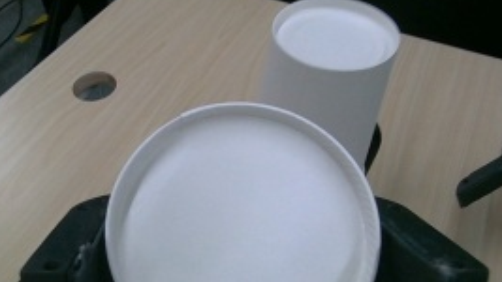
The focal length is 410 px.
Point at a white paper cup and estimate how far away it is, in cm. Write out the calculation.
Pixel: (335, 38)
Edge pixels: (267, 57), (385, 91)
Span in pixels = √((385 - 267)² + (91 - 57)²) = 123 px
Actual span ≈ 5.3 cm
Distance = focal length × actual span / span in pixels = 410 × 5.3 / 123 = 17.7 cm
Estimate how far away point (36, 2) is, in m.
1.77
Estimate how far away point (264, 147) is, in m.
0.09
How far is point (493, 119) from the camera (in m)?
0.41
